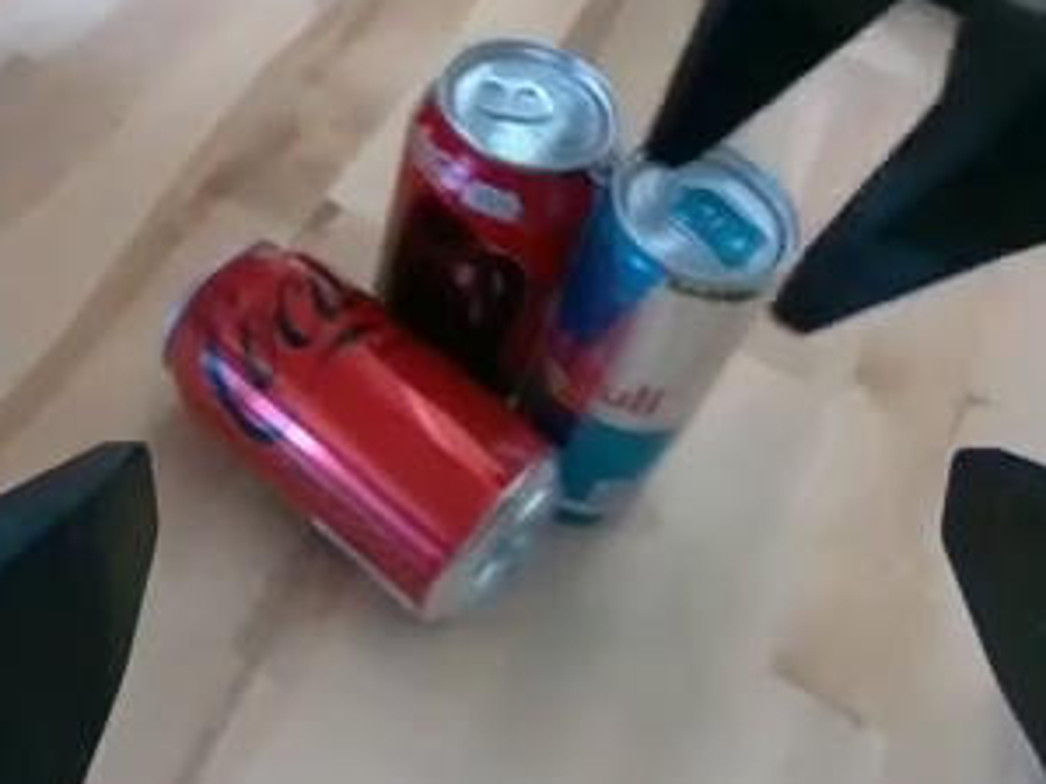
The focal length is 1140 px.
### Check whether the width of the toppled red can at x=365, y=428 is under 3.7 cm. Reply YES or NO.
NO

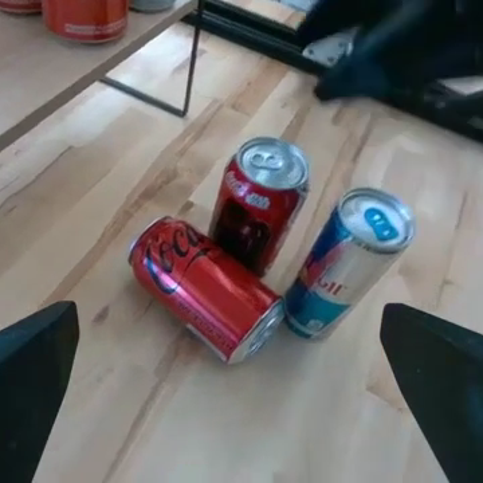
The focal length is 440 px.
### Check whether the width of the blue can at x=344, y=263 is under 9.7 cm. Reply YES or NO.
YES

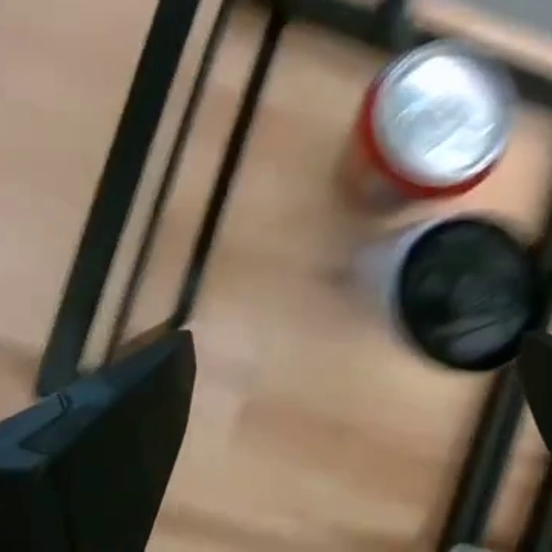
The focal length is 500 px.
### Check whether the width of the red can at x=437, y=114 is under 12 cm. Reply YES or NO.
YES

